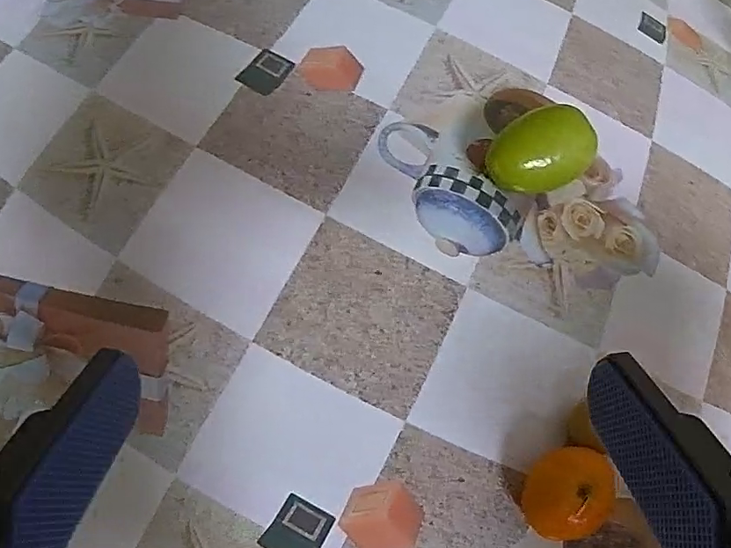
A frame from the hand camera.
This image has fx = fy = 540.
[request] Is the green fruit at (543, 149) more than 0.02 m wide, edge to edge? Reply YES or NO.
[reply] YES
